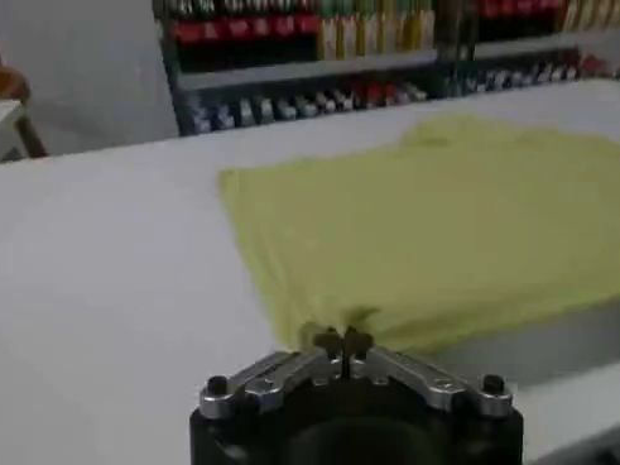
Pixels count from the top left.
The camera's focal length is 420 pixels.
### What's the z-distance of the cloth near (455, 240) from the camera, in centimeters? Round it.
38 centimeters.

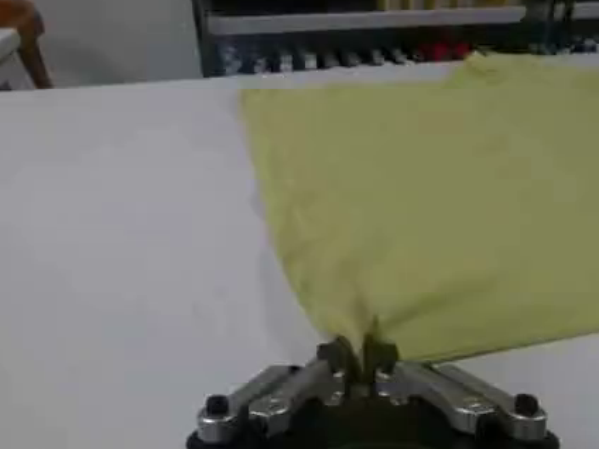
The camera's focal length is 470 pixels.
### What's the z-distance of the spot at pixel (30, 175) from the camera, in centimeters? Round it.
37 centimeters.

